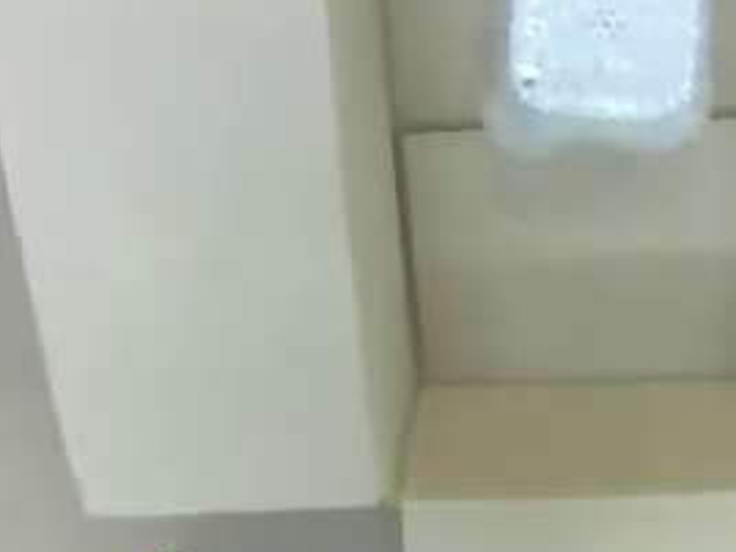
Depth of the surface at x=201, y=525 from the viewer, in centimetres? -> 53.3 centimetres
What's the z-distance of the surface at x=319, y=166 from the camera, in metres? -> 0.334 metres
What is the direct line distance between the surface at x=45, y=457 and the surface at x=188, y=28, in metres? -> 0.309 metres
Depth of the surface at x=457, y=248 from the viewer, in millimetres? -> 450 millimetres
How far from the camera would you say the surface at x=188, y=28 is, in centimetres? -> 32.0 centimetres
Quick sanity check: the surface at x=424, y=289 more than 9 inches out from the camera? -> yes
